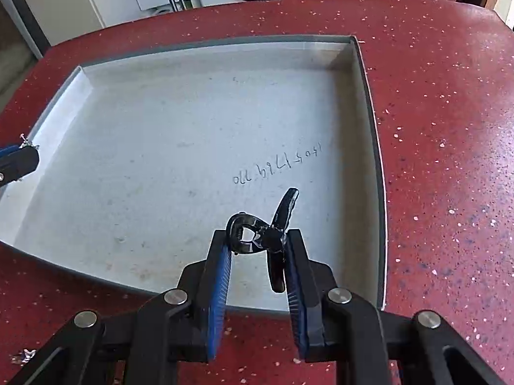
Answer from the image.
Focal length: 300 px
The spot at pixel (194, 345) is 9 centimetres above the table.
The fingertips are 4 centimetres off the table.
